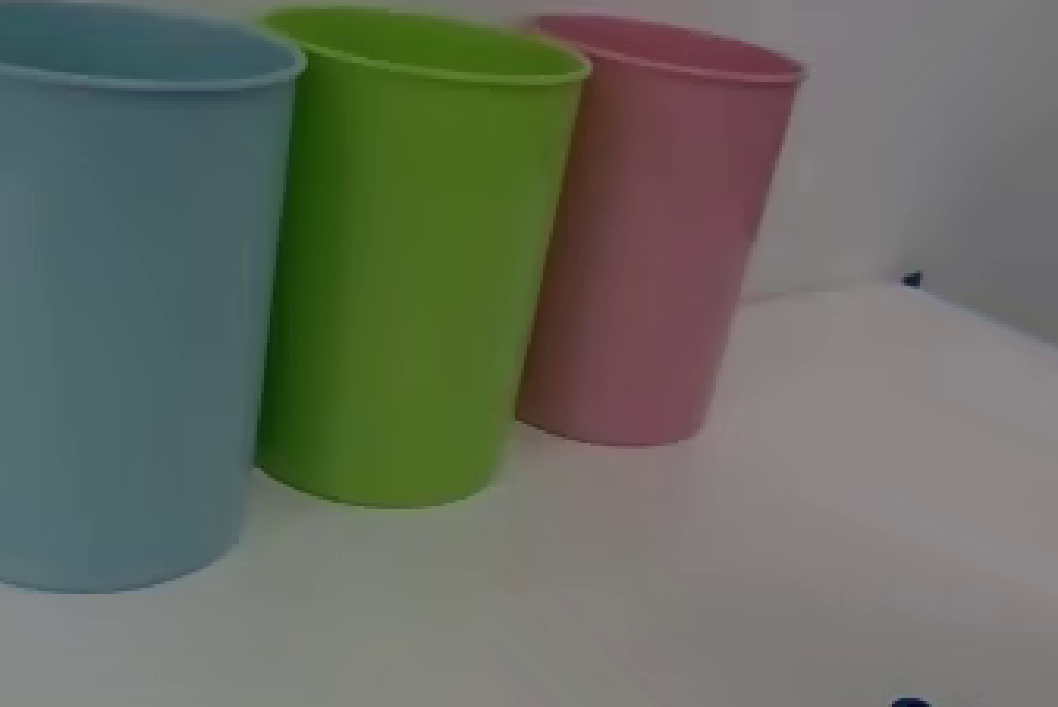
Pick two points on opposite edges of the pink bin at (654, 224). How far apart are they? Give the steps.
Actual span ≈ 26.6 cm
Opposite edges: (628, 447), (666, 25)
Span in pixels = √((666 − 628)² + (447 − 25)²) = 424 px
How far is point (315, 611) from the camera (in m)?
0.547
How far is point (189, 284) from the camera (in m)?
0.488
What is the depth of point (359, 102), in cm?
54.4
